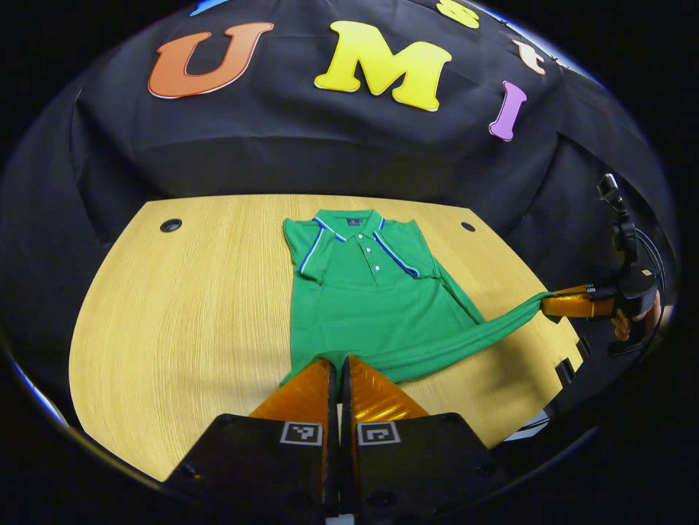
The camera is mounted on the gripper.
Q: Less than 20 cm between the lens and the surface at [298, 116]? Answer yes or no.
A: No
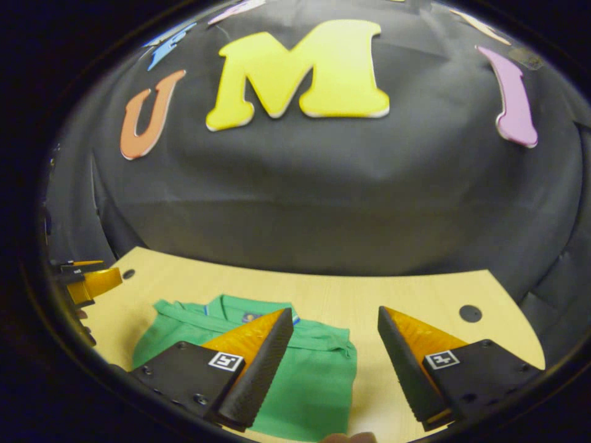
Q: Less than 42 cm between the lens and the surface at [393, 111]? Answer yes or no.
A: Yes
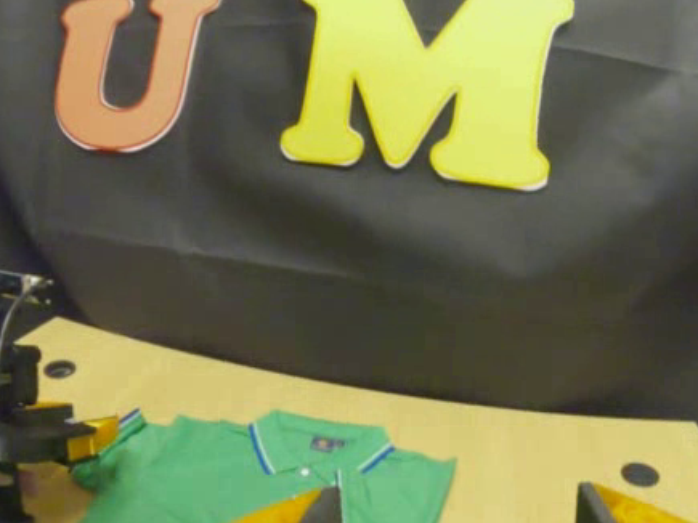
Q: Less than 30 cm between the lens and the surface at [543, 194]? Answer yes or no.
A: No
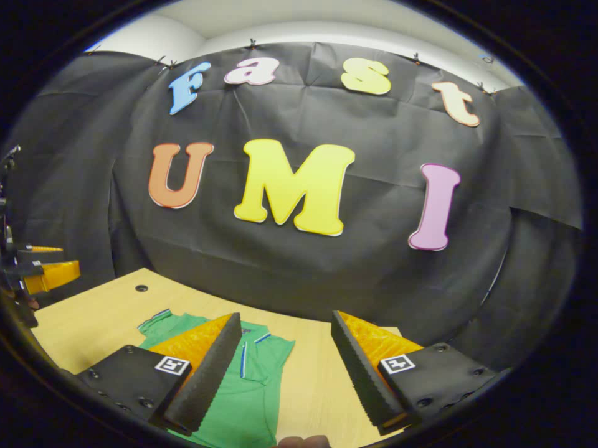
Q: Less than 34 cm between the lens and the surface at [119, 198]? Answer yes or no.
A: No
